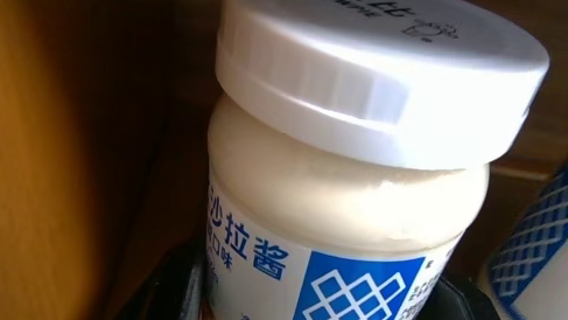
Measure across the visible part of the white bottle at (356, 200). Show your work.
Physical span ≈ 4.5 cm
Edges: (210, 171), (468, 223)
Apparent span = √((468 - 210)² + (223 - 171)²) = 263 px
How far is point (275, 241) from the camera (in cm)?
7.5
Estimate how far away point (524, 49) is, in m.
0.071
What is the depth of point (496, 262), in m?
0.151
